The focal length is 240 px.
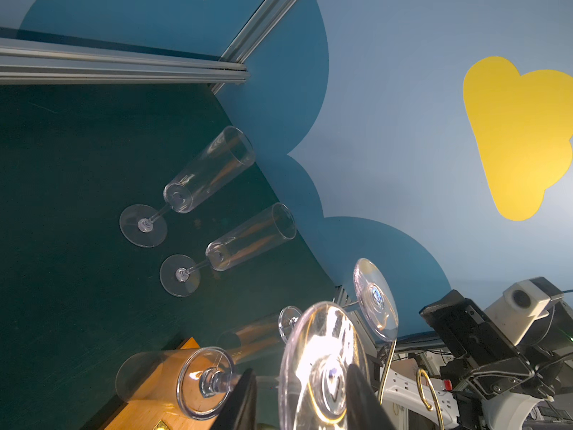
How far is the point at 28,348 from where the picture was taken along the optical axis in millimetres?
270

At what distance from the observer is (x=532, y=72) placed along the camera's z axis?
1.529 ft

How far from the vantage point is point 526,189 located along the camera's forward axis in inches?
21.08

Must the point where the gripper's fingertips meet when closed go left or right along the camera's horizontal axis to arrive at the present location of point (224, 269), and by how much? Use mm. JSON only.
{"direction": "left", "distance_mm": 96}

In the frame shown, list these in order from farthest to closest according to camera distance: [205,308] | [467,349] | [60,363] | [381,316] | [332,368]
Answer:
[205,308]
[467,349]
[60,363]
[381,316]
[332,368]

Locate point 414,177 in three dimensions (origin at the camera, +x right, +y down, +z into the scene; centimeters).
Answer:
(33.9, -9.0, 62.5)

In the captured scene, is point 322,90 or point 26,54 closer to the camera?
point 26,54

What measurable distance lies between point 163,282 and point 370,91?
0.584 metres

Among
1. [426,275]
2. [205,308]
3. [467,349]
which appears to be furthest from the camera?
[426,275]

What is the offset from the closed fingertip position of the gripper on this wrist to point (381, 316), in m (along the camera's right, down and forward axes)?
(0.078, 0.024, 0.110)

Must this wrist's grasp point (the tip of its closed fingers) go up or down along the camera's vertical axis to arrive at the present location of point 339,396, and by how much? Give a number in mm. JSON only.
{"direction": "down", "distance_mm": 20}

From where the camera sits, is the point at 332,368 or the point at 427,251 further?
the point at 427,251

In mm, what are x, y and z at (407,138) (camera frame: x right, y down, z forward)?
(303, -174, 598)

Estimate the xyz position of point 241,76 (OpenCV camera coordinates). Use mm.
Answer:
(-116, -336, 681)

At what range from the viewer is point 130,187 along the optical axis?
42.4 cm

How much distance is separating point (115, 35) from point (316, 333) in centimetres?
50.3

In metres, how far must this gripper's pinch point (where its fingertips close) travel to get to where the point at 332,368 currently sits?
0.027

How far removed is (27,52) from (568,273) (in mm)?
1102

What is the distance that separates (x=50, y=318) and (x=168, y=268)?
0.148m

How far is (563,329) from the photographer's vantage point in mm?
299

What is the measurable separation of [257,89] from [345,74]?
0.802ft

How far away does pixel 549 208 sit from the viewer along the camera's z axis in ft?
1.740

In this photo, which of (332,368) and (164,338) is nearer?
(332,368)

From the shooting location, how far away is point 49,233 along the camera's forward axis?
32.5 centimetres

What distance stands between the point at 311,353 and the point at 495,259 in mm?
768

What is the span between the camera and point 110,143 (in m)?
0.429

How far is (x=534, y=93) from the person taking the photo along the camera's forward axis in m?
0.476
